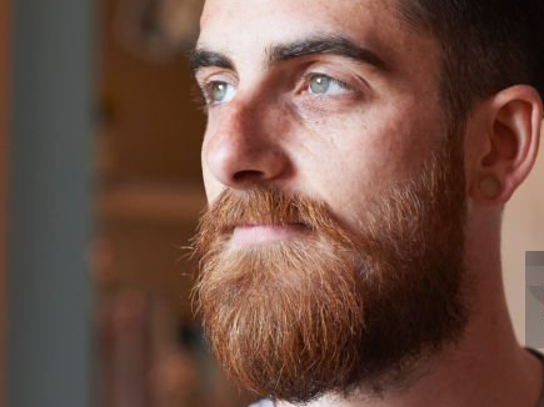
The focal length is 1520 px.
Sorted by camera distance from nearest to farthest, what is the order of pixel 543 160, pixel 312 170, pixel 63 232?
1. pixel 312 170
2. pixel 63 232
3. pixel 543 160

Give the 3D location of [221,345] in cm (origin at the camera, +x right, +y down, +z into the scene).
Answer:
(-4, 10, 113)

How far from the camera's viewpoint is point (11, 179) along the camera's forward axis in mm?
2290

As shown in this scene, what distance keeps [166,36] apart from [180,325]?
0.61 meters

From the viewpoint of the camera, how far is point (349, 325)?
1.09m

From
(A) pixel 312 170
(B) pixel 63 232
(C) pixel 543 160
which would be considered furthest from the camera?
(C) pixel 543 160

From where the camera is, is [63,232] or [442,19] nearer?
[442,19]

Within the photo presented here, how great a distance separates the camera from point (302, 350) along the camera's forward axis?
1.09 metres

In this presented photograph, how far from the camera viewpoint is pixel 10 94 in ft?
7.48

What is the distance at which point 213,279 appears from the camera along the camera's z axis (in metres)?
1.13

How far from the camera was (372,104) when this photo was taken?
1.09m

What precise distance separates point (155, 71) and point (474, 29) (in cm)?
225

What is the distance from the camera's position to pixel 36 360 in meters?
2.31

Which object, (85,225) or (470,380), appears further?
(85,225)

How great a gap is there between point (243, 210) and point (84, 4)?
135 centimetres

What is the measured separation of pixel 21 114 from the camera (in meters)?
2.31

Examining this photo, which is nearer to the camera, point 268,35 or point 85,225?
point 268,35

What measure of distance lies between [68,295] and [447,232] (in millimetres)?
1268

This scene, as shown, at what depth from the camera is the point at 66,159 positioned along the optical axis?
234cm

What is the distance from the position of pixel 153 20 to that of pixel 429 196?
2.18 metres

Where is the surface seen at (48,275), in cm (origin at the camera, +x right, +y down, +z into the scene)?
(-33, 11, 231)

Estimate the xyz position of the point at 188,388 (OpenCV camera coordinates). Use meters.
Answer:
(-0.17, 0.37, 3.09)

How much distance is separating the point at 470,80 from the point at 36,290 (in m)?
1.26
